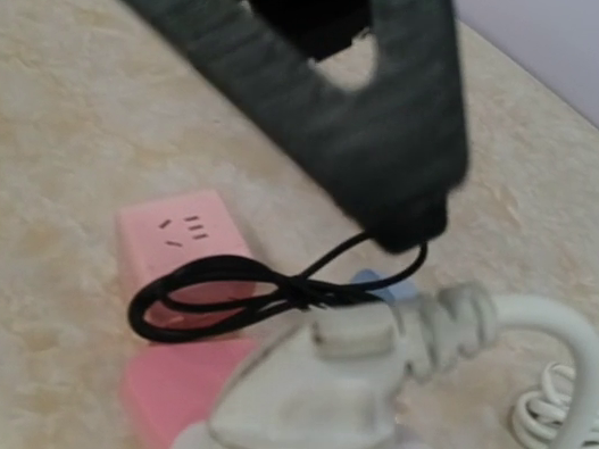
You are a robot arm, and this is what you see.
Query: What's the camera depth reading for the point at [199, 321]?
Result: About 10.7 in.
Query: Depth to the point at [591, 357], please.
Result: About 4.4 in.
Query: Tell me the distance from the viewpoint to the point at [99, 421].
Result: About 10.9 in.
